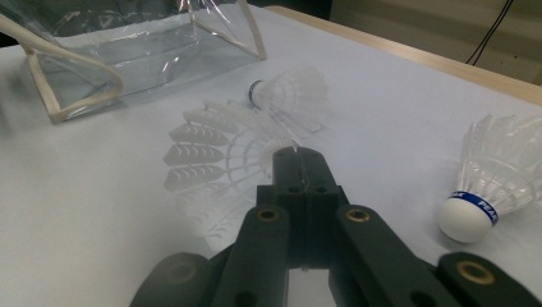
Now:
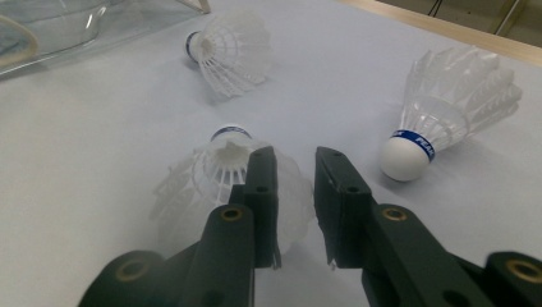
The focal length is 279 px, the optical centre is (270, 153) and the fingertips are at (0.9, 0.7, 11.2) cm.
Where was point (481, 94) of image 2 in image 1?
out of view
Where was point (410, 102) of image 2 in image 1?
[470, 164]
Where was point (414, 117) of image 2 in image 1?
[475, 179]
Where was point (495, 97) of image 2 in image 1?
out of view
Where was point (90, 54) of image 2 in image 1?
[162, 94]
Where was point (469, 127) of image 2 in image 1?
[535, 194]
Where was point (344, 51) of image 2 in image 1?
[395, 103]
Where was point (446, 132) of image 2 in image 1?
[510, 198]
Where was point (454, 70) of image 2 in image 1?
[518, 137]
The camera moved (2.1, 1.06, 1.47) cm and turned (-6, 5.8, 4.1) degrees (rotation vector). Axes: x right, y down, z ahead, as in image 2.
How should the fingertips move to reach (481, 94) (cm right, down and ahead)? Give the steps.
In image 1: out of view, so can't triangulate
Estimated depth ≈ 14.9 cm
Right of the camera = (x − centre x) × depth ÷ focal length = (481 − 270) × 14.9 ÷ 279 = 11.3 cm
Down from the camera = (y − centre y) × depth ÷ focal length = (94 − 153) × 14.9 ÷ 279 = -3.2 cm
From the fingertips = (right, down, depth) − fingertips = (11.3, -3.2, 14.9) − (0.9, 0.7, 11.2) = (10.4, -3.9, 3.7) cm
Between the fingers? no
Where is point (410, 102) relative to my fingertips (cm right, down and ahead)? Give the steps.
In image 1: (470, 164)
Lens distortion: small
With the camera's turn undone = (470, 164) rotated by (6, -5.8, -4.1) degrees = (430, 122)
Shift in x = 430 − 410 = 20 px
Pixels from centre = 430 − 270 = 160 px
Depth = (focal length × move right − pixels from centre × move ahead) ÷ shift = (279 × 2.1 − 160 × 1.47) ÷ 20 = (585.9 − 235.2) ÷ 20 = 350.7 ÷ 20 = 17.5 cm
Right of the camera = (x − centre x) × depth ÷ focal length = (410 − 270) × 17.5 ÷ 279 = 8.8 cm
Down from the camera = (y − centre y) × depth ÷ focal length = (102 − 153) × 17.5 ÷ 279 = -3.2 cm
From the fingertips = (right, down, depth) − fingertips = (8.8, -3.2, 17.5) − (0.9, 0.7, 11.2) = (7.9, -3.9, 6.3) cm
Between the fingers? no
